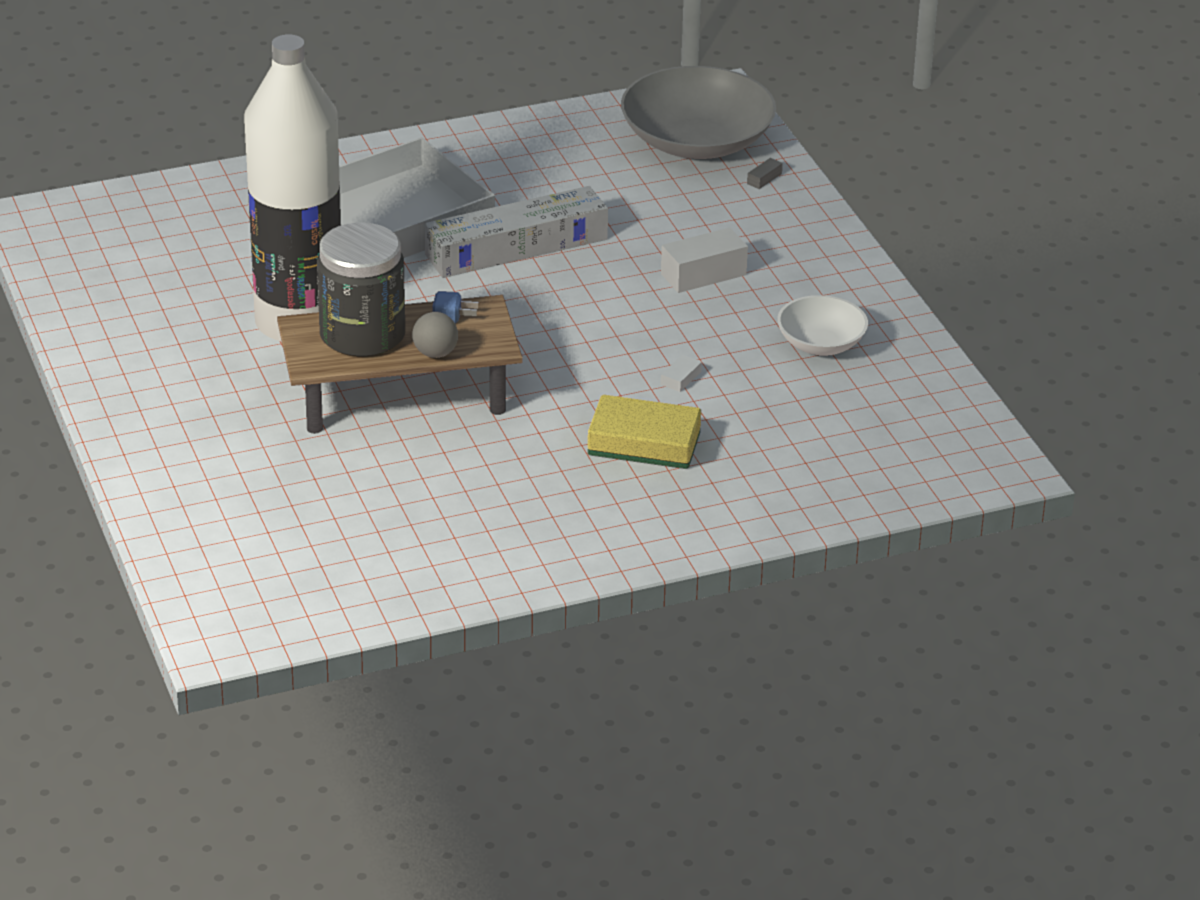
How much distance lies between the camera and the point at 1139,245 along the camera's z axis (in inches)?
205.60

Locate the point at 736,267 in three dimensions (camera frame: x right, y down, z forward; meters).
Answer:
(0.137, -0.183, 3.452)

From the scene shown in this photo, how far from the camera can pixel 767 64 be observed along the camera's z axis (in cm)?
563.6

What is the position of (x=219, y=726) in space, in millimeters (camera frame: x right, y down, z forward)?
(-477, 346, 4305)

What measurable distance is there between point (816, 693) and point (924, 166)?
1287 mm

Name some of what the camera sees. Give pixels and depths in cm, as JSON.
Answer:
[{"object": "block", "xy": [764, 173], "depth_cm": 359.2}, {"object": "jar", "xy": [361, 290], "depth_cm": 316.9}]

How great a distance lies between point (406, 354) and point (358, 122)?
229.1 centimetres

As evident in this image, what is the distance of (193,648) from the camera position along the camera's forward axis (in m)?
2.983

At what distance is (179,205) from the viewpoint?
3548mm

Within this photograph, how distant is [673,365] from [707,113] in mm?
483

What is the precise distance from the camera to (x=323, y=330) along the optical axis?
3221 millimetres

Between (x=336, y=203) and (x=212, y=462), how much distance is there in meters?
0.286

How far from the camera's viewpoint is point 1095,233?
17.214 ft

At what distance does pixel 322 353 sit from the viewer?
10.581 feet

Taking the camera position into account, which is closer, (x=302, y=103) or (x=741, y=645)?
(x=302, y=103)

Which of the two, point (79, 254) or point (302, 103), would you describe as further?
point (79, 254)

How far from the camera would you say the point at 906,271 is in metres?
5.154

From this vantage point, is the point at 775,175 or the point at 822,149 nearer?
the point at 775,175
